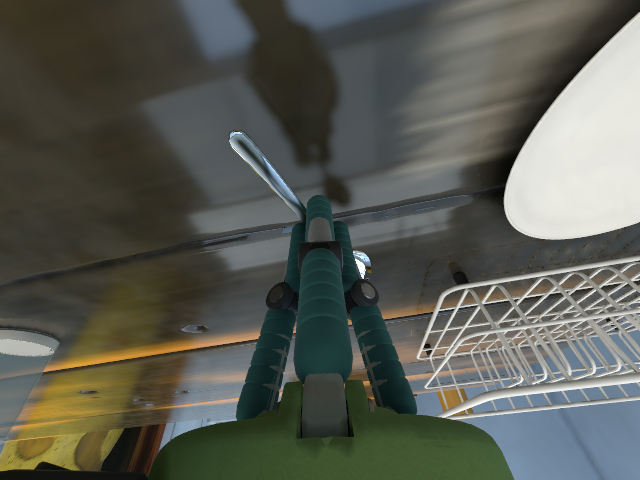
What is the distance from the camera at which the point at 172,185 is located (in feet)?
0.534

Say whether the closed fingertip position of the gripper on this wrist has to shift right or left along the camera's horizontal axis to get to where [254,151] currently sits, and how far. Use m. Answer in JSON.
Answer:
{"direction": "left", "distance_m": 0.030}

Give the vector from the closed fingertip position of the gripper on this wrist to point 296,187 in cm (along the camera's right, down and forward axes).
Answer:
(-1.7, -3.5, 3.9)

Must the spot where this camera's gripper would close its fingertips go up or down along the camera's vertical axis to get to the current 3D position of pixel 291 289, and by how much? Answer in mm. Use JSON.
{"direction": "down", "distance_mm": 26}

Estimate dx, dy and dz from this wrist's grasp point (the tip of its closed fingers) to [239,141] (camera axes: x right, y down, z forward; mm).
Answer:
(-36, -40, -30)

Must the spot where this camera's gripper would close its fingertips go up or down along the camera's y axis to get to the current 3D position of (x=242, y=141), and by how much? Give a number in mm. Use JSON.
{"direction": "up", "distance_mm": 40}

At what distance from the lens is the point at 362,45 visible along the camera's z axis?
11.3 centimetres

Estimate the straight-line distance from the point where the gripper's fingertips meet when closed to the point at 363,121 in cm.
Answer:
7.3

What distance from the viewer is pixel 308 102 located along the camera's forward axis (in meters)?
0.130

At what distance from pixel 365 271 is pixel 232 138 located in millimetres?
132

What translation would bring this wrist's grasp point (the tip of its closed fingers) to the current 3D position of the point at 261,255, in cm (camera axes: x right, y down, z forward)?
(-5.7, 1.9, 9.5)

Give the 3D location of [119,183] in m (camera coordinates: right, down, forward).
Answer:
(-0.137, -0.039, 0.159)

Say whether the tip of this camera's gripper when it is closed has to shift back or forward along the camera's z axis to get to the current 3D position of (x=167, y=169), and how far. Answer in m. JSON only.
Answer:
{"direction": "forward", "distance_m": 0.021}

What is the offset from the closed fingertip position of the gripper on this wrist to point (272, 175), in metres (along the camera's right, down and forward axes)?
(-0.024, -0.028, -0.016)

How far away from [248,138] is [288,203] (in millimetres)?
37

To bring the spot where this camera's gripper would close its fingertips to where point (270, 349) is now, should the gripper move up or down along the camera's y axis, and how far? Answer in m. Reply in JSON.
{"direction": "down", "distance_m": 0.047}

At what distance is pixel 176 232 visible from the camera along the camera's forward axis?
197 millimetres

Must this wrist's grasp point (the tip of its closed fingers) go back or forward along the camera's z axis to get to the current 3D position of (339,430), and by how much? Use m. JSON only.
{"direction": "back", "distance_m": 0.094}

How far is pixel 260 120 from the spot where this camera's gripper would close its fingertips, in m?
0.074
